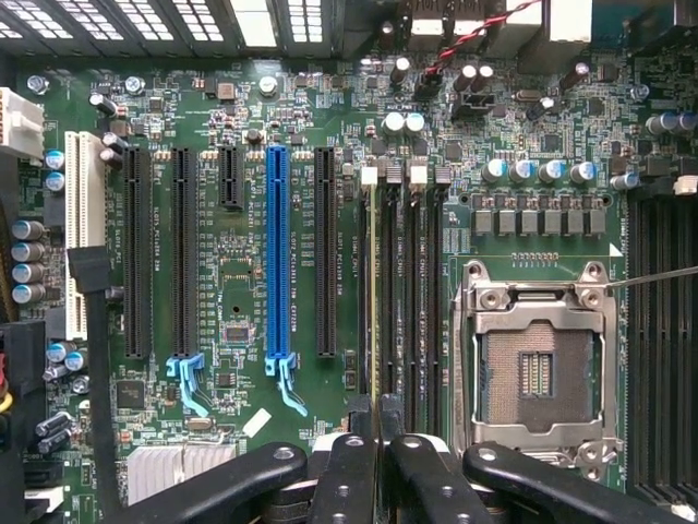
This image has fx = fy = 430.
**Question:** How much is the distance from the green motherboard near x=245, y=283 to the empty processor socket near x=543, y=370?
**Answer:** ~14.0cm

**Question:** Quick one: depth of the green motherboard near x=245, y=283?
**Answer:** ~19.1cm

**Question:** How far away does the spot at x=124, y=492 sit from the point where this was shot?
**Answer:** ~18.9cm

